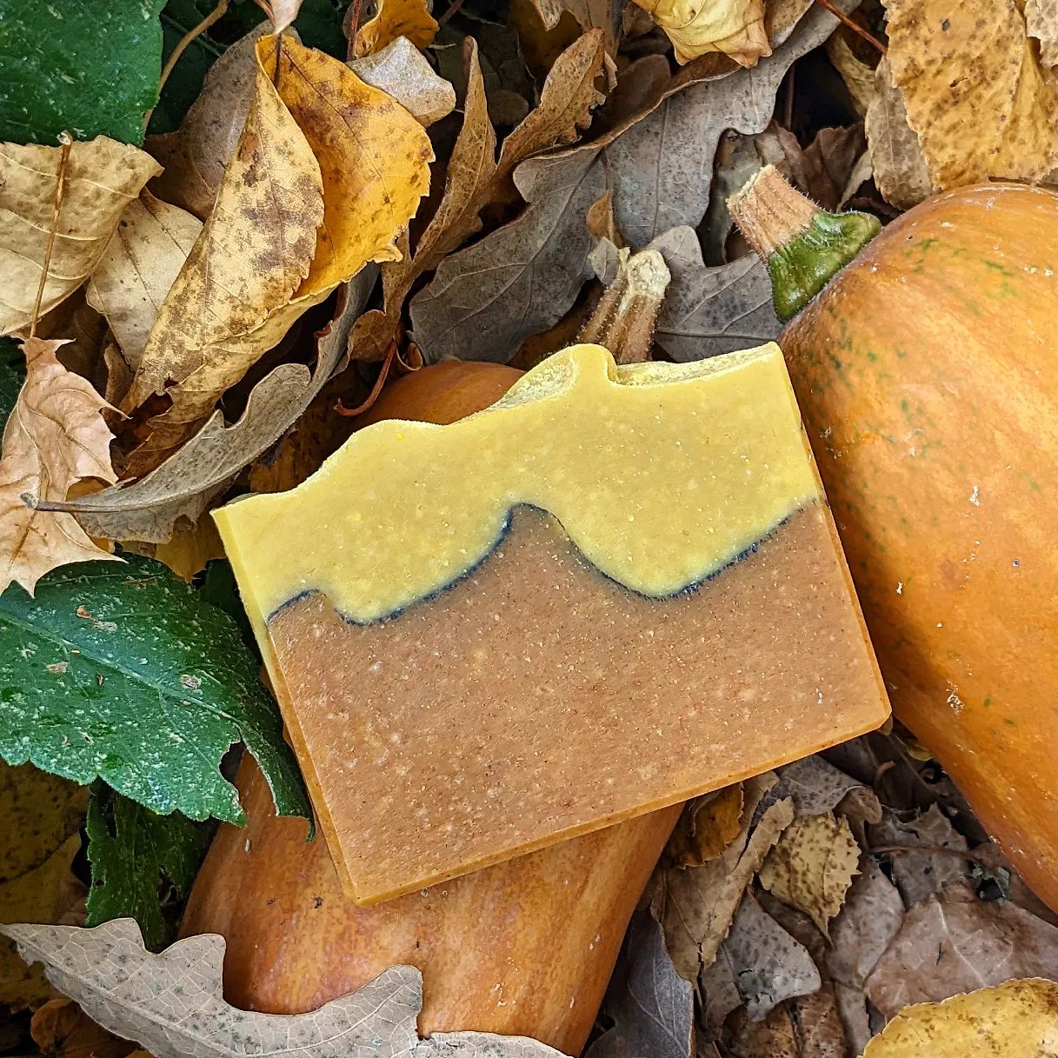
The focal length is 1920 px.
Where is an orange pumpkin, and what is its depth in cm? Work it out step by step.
Location: (443, 928)
Edges: (429, 367), (429, 1033)
Span in the image = 1033 - 367 = 666 px
Real span ≈ 10.0 cm
Depth = focal length * real span / span in the image = 1920 * 10.0 / 666 = 28.8 cm
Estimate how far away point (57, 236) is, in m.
0.273
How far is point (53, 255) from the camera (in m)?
0.274
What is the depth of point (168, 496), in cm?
27.2
